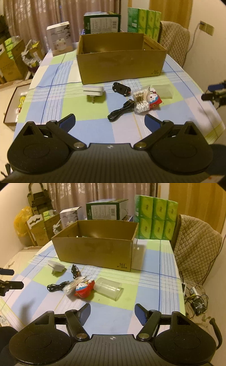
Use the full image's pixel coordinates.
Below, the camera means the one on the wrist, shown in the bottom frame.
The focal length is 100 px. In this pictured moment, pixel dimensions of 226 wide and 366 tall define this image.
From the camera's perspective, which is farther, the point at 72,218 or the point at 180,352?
the point at 72,218

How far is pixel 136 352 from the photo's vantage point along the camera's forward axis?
0.143 feet

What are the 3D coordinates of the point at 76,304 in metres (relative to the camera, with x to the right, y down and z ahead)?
(-0.109, 0.071, 0.300)

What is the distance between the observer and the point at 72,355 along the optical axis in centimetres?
3.9

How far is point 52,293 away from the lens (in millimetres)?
326

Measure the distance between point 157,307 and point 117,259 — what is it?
20.7 cm

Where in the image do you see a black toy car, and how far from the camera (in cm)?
(75,271), 36.6 cm

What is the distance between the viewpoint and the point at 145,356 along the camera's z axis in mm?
40

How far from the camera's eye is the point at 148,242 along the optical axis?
0.55 m

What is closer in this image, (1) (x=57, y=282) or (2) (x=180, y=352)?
(2) (x=180, y=352)

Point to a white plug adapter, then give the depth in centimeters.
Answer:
[56, 267], 36.2 centimeters

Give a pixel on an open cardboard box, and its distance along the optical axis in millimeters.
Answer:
[96, 252], 358 millimeters

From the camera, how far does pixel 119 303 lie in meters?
0.30

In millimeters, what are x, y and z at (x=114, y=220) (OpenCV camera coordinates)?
(9, -286, 446)

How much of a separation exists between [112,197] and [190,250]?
127.3 cm

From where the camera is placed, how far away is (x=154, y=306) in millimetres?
285

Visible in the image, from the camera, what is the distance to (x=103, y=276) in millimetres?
379

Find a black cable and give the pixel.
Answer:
(56, 287)

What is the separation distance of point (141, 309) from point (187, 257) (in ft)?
2.49

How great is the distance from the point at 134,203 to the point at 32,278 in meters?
1.47

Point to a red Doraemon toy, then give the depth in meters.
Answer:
(85, 290), 0.286 meters

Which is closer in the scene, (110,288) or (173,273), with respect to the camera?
(110,288)

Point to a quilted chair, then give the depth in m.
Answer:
[197, 246], 0.545 m
